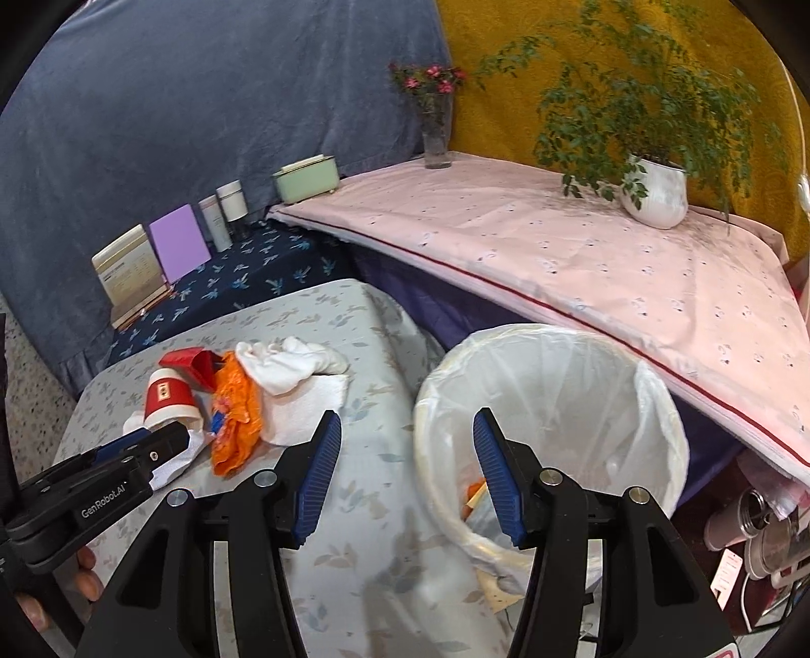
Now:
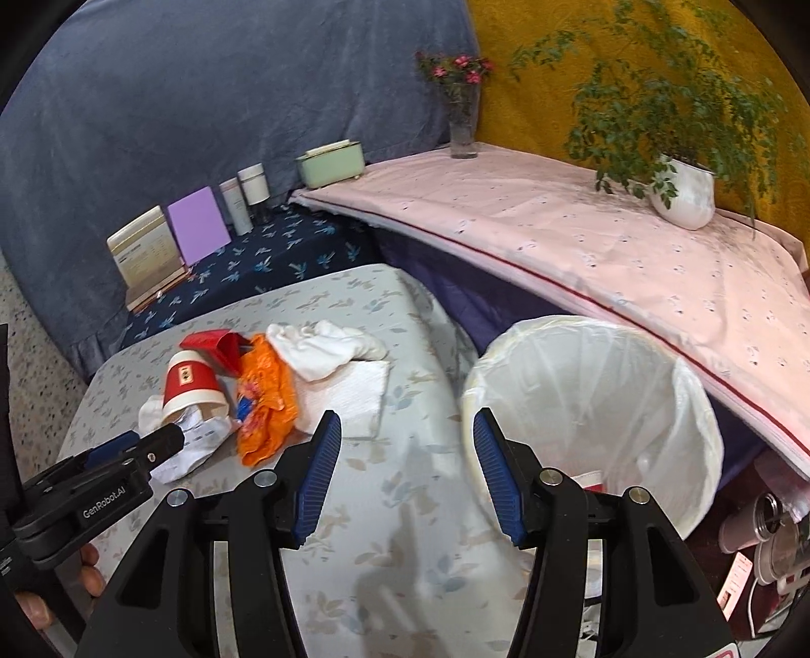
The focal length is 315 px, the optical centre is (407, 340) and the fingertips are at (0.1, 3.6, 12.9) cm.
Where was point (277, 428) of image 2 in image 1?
[245, 440]
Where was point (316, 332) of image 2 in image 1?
[283, 348]
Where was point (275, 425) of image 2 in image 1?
[243, 437]
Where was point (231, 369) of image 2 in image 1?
[206, 385]
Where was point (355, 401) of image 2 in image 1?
[315, 413]
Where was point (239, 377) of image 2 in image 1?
[214, 392]
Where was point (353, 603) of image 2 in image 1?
[313, 601]
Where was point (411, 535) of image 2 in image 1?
[365, 538]
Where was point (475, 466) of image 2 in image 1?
[427, 473]
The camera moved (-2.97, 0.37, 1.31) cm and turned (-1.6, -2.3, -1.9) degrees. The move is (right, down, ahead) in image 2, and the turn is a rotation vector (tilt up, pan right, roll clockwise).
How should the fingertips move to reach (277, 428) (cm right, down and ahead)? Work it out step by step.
Match in image 1: (245, 440)
Lens distortion: too large to triangulate
Depth ~ 23.1 cm
Right of the camera ~ -10.4 cm
Down from the camera ~ 7.1 cm
Offset = (right, down, depth) - fingertips = (-10.4, 7.1, 23.1) - (0.1, 3.6, 12.9) = (-10.5, 3.5, 10.2) cm
Between the fingers? no
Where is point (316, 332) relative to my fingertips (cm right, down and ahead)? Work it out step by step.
Match in image 1: (283, 348)
Lens distortion: too large to triangulate
Depth ~ 35.0 cm
Right of the camera ~ -10.4 cm
Down from the camera ~ -1.0 cm
Offset = (right, down, depth) - fingertips = (-10.4, -1.0, 35.0) - (0.1, 3.6, 12.9) = (-10.5, -4.6, 22.1) cm
Between the fingers? no
